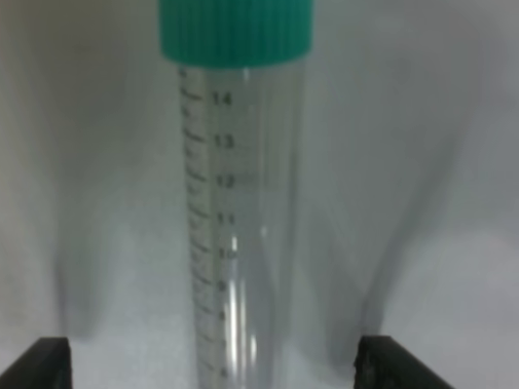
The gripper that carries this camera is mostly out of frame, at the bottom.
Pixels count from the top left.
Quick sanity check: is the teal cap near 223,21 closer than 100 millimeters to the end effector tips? Yes
